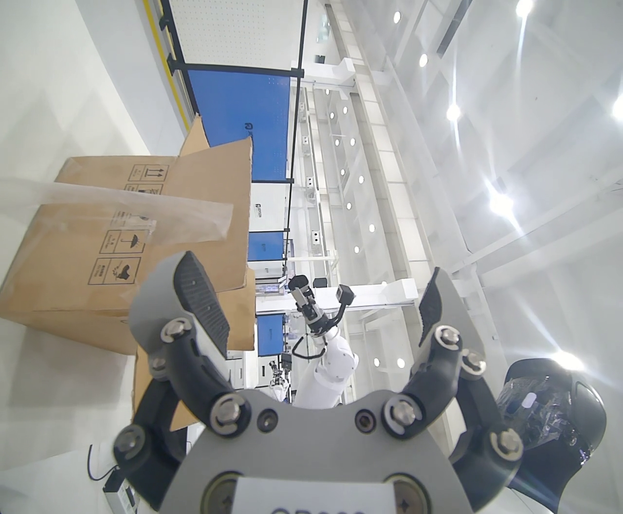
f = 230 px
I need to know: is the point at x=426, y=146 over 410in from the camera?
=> no
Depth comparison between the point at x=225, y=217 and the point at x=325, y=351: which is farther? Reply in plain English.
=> the point at x=325, y=351
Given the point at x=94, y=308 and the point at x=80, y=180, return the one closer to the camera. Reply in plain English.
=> The point at x=94, y=308 is nearer the lens.
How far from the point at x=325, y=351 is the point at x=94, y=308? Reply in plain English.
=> About 19.0in apart.
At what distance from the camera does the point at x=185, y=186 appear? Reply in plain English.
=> 11.9in or so.
